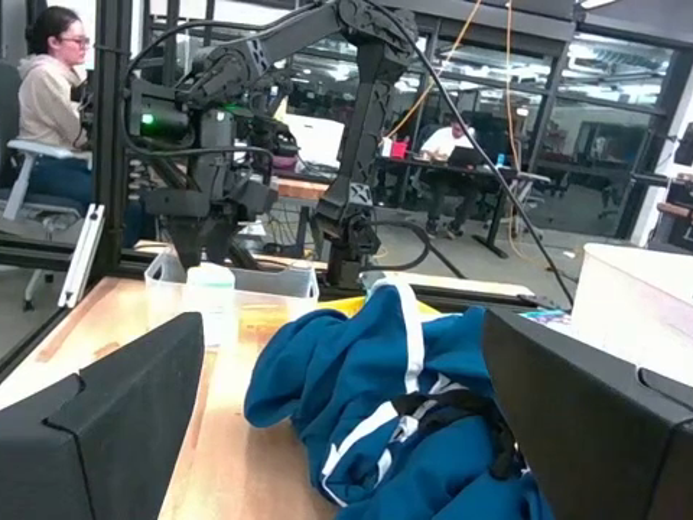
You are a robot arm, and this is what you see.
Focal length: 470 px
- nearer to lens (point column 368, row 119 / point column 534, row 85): Point column 368, row 119
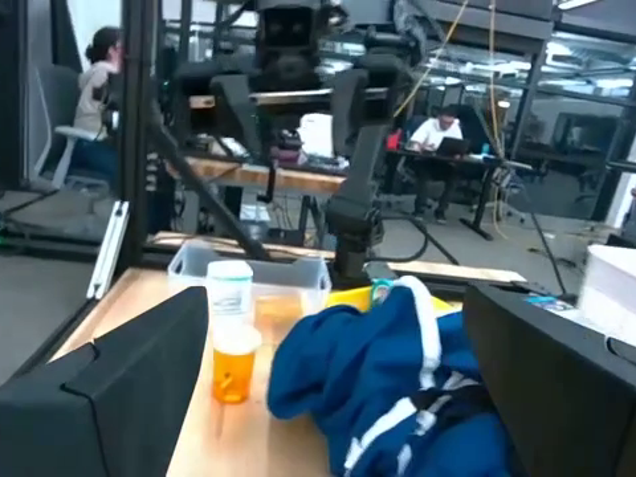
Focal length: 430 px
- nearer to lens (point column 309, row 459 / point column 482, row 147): Point column 309, row 459
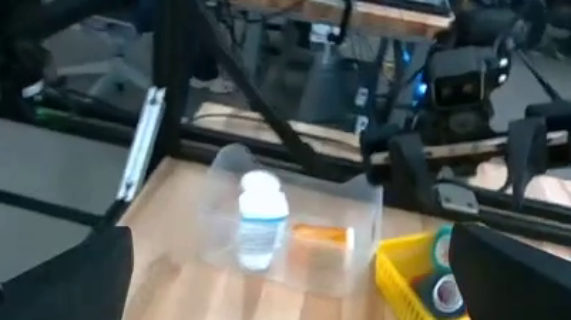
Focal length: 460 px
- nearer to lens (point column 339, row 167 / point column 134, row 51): Point column 339, row 167
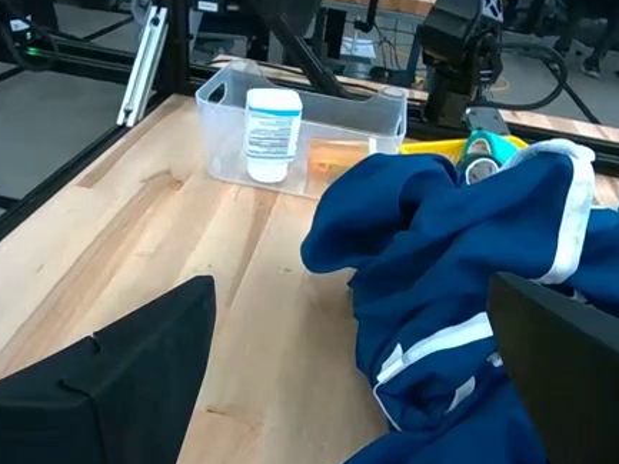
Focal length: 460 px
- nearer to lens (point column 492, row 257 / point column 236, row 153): Point column 492, row 257
